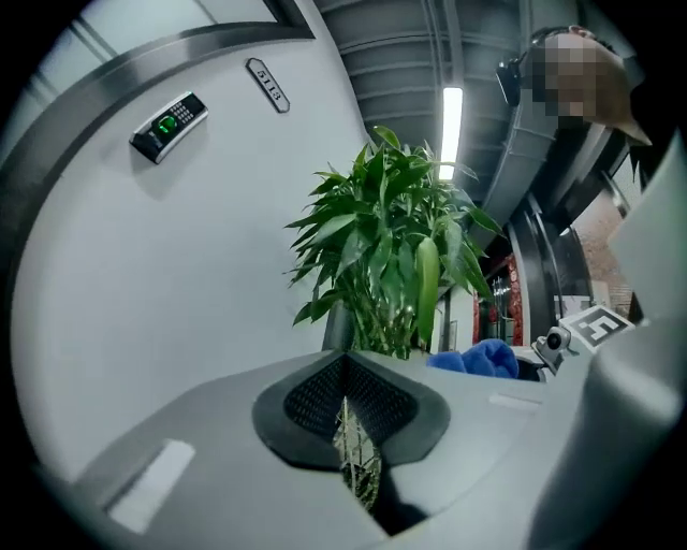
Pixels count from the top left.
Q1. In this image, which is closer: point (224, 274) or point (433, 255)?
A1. point (433, 255)

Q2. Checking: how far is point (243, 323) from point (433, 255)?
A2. 497 mm

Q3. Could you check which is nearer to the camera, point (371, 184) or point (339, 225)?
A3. point (339, 225)

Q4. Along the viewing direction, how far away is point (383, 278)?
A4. 295 mm

